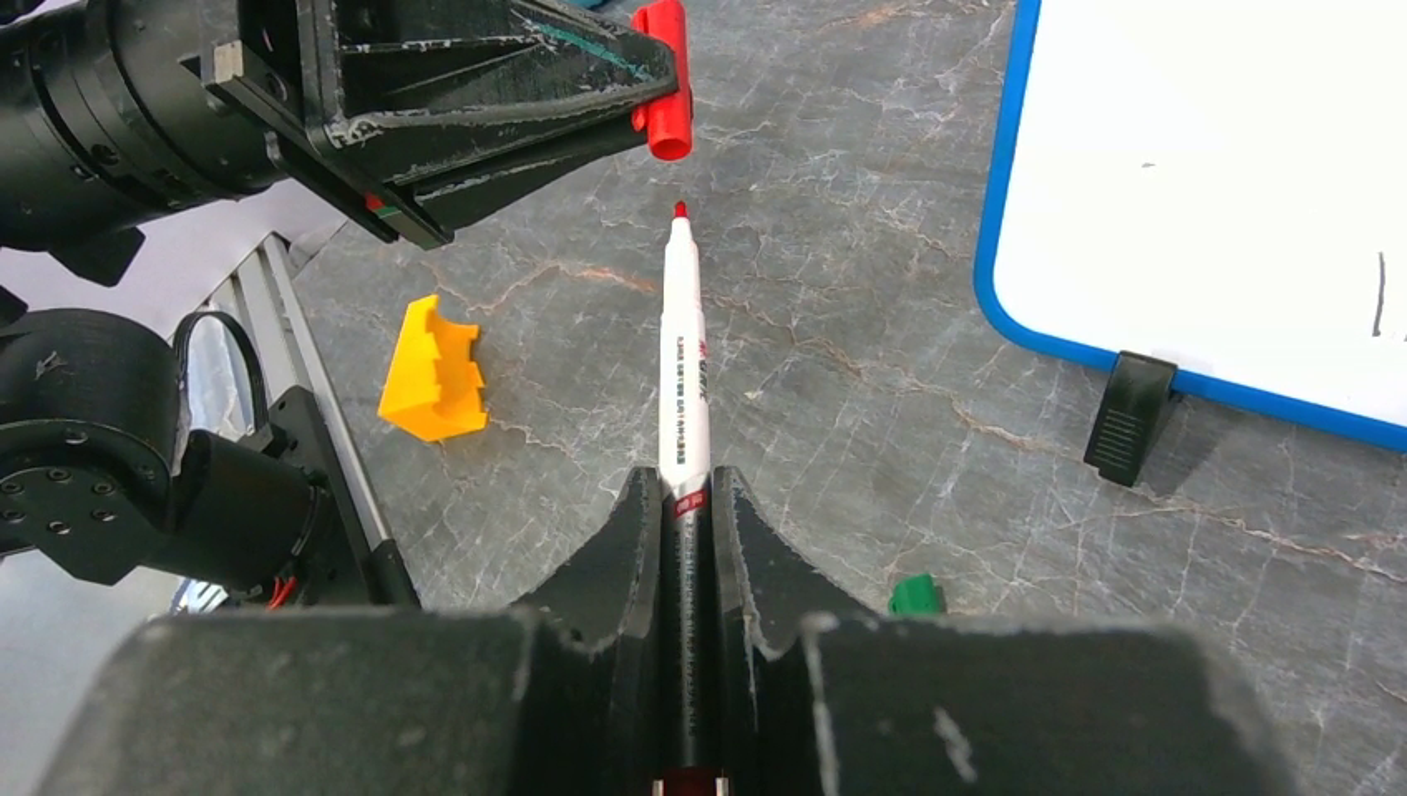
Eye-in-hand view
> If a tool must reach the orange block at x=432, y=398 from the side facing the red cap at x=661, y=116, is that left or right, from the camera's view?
Right
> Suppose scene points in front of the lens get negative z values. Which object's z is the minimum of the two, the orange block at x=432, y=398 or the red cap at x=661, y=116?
The orange block
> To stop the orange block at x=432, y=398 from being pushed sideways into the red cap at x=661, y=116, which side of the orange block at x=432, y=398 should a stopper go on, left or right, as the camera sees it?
Right
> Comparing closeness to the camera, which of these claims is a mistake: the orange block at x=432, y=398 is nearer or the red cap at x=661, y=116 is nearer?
The orange block is nearer
